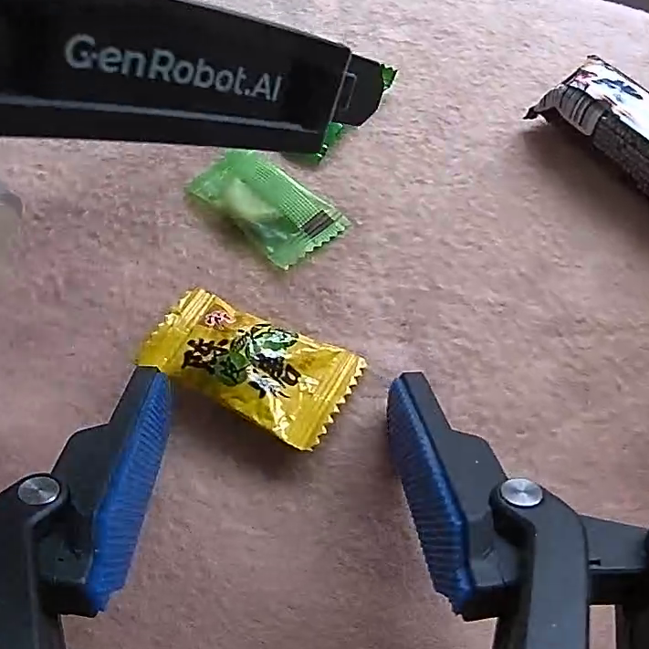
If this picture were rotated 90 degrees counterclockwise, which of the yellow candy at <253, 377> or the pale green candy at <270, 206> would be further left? the pale green candy
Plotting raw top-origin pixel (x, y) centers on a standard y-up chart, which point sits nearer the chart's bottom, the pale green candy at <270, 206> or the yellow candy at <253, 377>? the pale green candy
